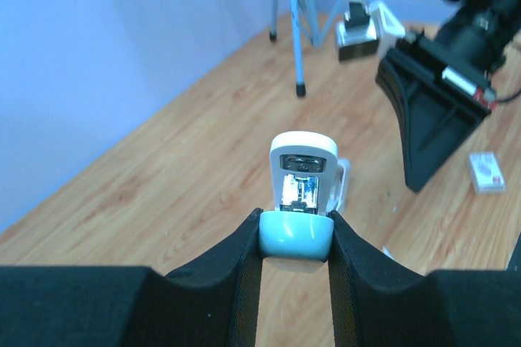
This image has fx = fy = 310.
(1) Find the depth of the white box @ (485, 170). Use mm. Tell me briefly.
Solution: The white box @ (485, 170) appears at a camera distance of 402 mm.
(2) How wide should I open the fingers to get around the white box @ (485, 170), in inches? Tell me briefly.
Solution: For the white box @ (485, 170), the width is 1.4 in.
